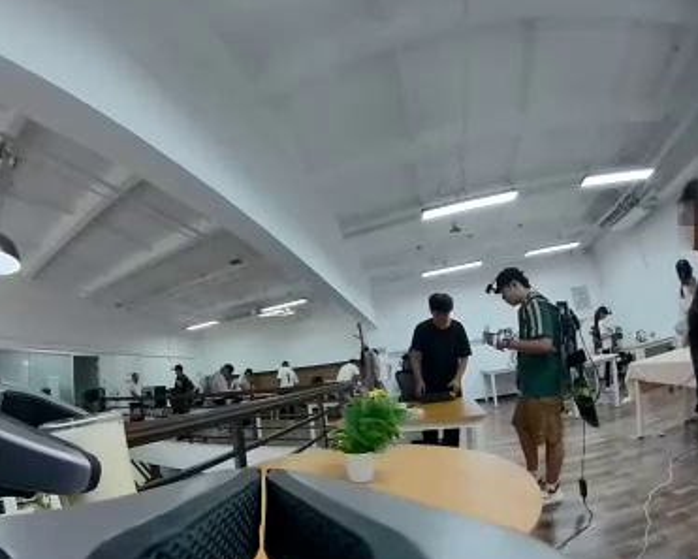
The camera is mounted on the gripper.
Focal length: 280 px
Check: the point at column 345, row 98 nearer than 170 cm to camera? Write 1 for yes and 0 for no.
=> 0
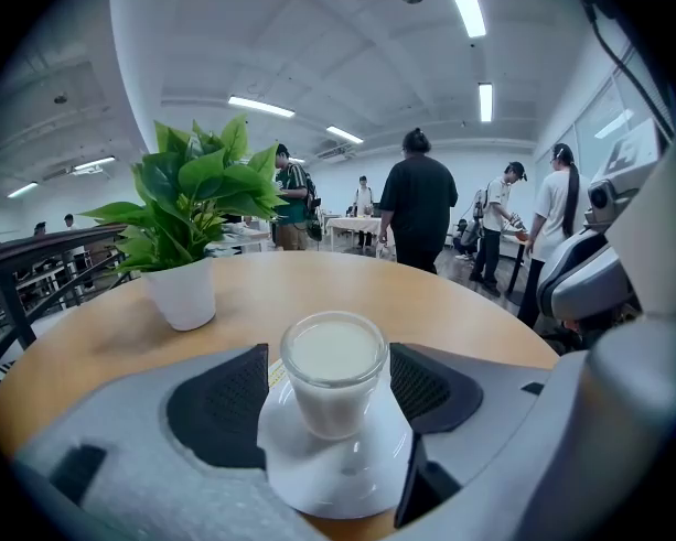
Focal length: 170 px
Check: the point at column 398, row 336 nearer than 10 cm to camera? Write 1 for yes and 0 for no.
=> 0
